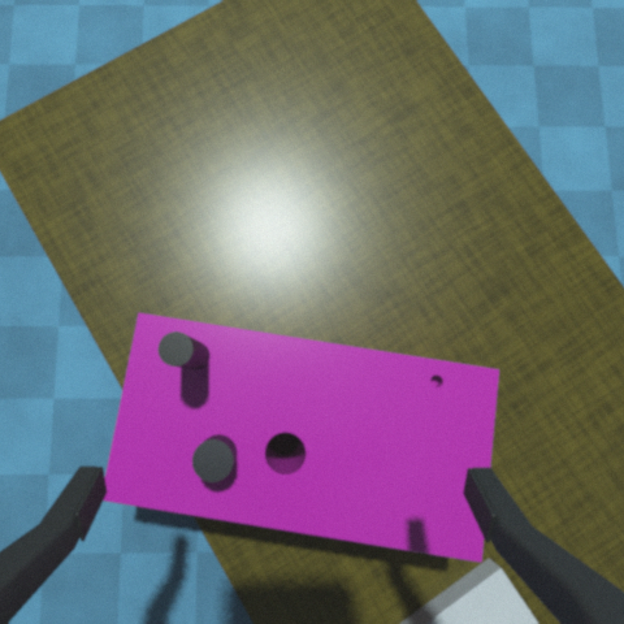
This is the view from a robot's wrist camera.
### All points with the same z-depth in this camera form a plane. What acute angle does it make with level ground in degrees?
9°

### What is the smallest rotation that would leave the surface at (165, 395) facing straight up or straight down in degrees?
0°

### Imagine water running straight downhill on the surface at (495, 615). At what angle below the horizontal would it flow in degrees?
0°

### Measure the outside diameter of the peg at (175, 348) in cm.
1.3 centimeters

